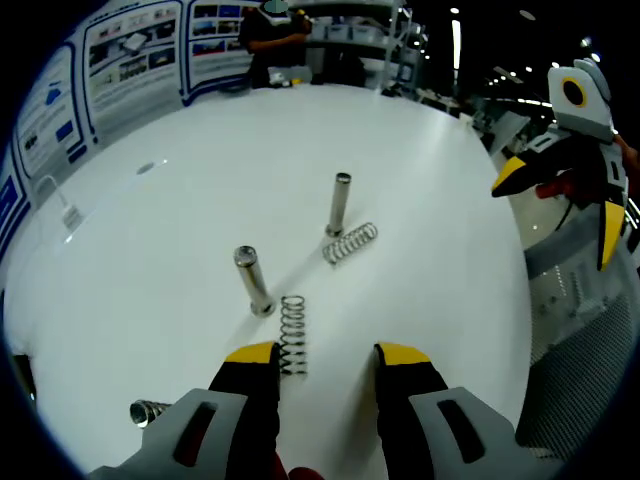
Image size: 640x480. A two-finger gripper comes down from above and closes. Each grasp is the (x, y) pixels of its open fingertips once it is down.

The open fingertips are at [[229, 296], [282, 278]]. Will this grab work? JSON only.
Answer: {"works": true}

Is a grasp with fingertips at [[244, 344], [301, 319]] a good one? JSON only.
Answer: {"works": false, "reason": "misses"}

